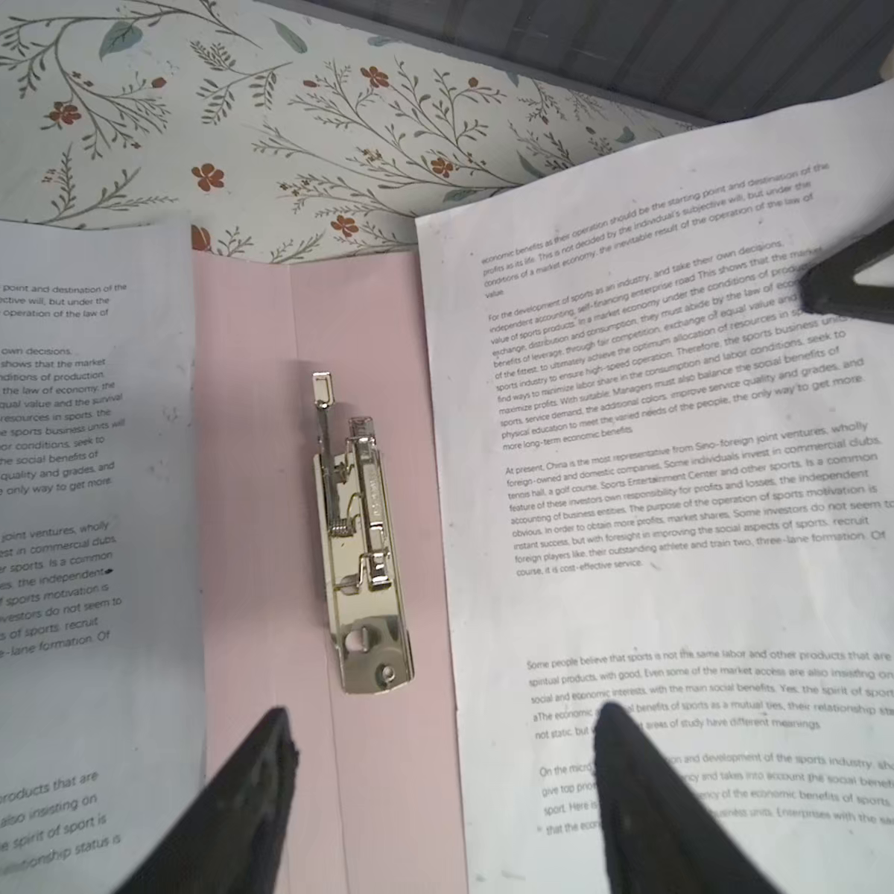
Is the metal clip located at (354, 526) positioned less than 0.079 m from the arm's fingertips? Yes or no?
no

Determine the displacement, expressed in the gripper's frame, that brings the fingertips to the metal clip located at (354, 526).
0.036 m to the left; 0.041 m down; 0.122 m forward

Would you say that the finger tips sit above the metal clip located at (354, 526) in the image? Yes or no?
no

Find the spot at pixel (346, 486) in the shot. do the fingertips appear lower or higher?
lower

